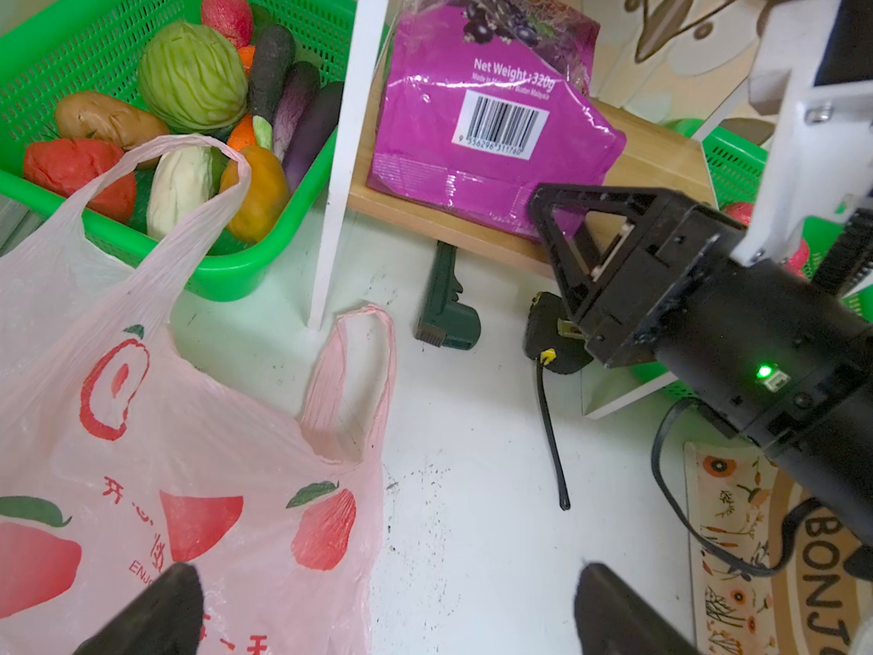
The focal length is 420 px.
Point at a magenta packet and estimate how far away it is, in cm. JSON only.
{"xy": [493, 125], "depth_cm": 20.8}
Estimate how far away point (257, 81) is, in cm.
42.6
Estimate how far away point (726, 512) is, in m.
0.390
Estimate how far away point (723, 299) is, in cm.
16.7
